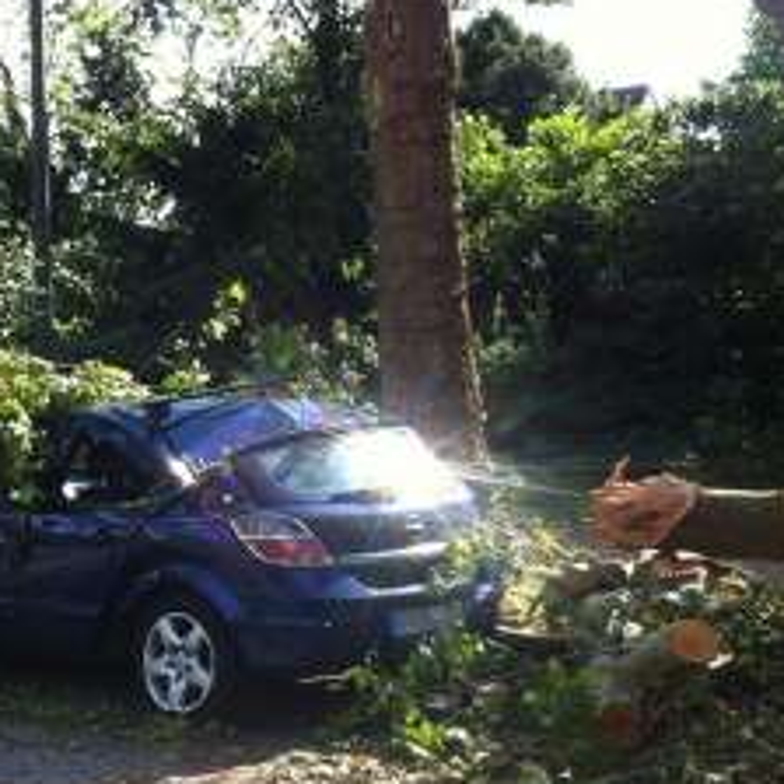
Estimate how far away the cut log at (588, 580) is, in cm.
822.7
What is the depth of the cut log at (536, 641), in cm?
827.3
